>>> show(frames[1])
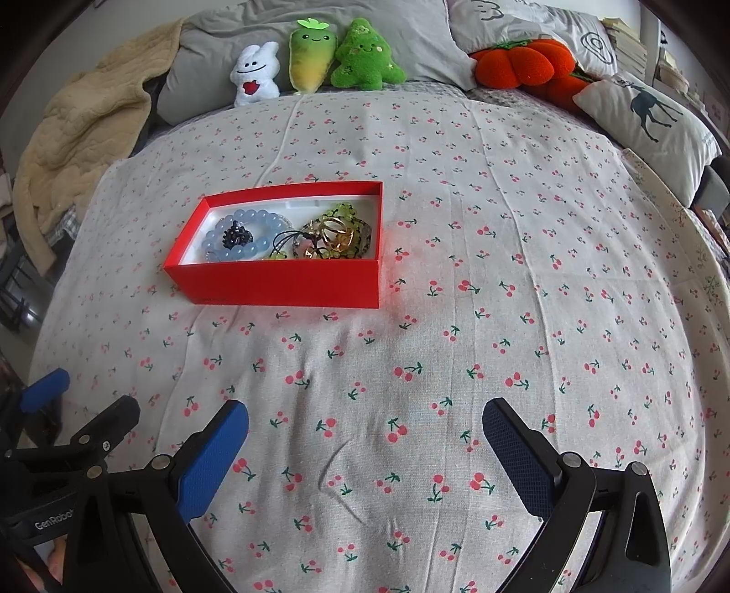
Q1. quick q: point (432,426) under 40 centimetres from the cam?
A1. yep

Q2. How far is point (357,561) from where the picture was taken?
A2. approx. 12.1 centimetres

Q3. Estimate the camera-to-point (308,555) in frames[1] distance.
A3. approx. 12.1 centimetres

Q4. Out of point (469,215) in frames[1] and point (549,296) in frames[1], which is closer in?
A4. point (549,296) in frames[1]

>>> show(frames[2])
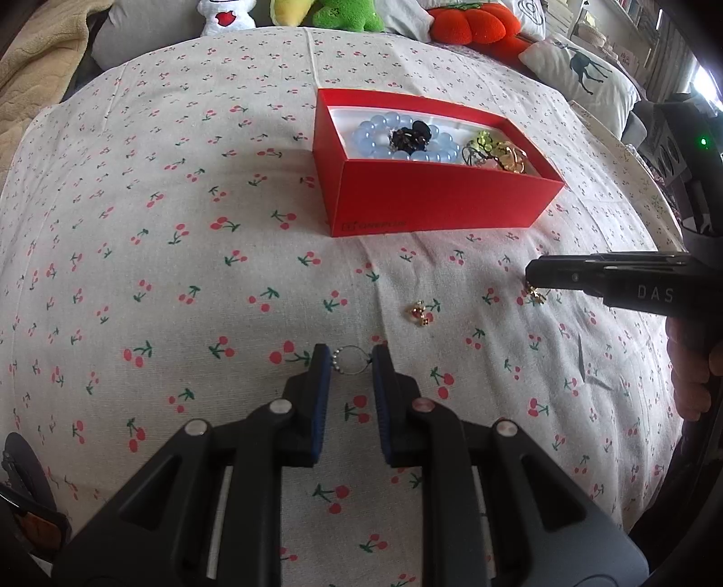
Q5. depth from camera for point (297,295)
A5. approx. 13.5 centimetres

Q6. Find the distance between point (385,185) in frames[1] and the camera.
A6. approx. 27.5 centimetres

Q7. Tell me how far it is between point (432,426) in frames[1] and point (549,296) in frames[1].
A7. approx. 15.1 centimetres

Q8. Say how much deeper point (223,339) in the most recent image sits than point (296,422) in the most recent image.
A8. approx. 4.9 centimetres

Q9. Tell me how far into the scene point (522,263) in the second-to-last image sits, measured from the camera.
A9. approx. 22.6 centimetres

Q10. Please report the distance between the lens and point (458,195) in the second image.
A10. approx. 15.0 centimetres

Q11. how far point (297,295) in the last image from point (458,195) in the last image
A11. approx. 10.8 centimetres

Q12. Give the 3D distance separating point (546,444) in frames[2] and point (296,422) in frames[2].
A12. approx. 13.9 centimetres

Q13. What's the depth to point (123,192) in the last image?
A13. approx. 15.2 centimetres

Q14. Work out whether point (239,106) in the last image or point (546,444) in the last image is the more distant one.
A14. point (239,106) in the last image

